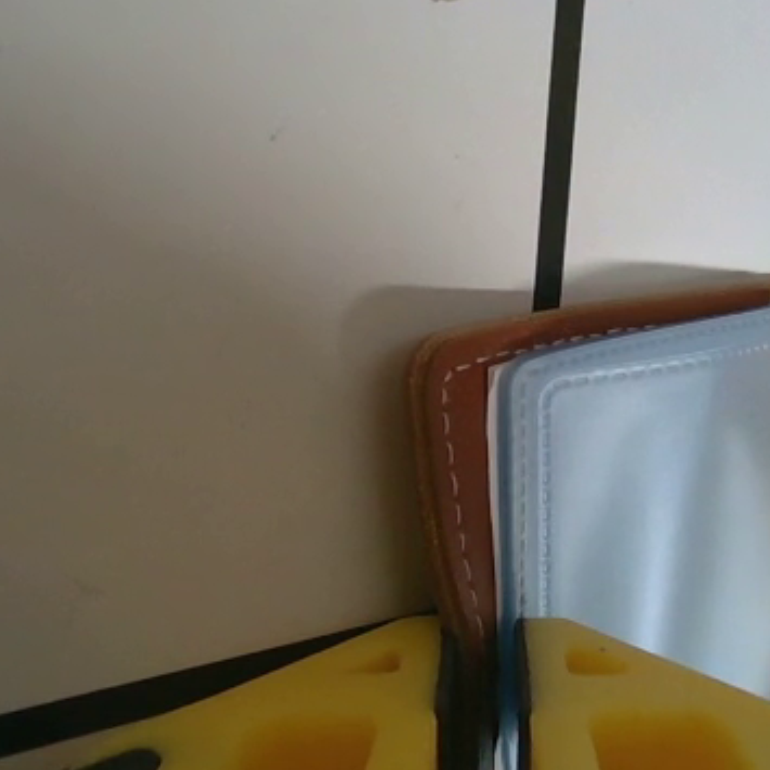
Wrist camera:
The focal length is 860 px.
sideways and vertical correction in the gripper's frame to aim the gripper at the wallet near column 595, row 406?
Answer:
12 mm right; 25 mm up
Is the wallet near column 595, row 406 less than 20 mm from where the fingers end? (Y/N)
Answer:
N
